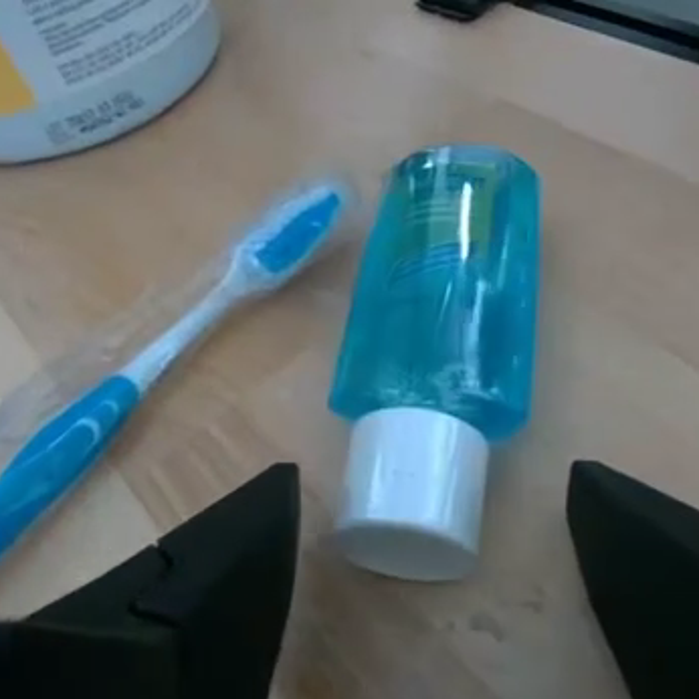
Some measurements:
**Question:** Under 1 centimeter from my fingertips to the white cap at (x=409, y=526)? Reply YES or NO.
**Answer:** NO

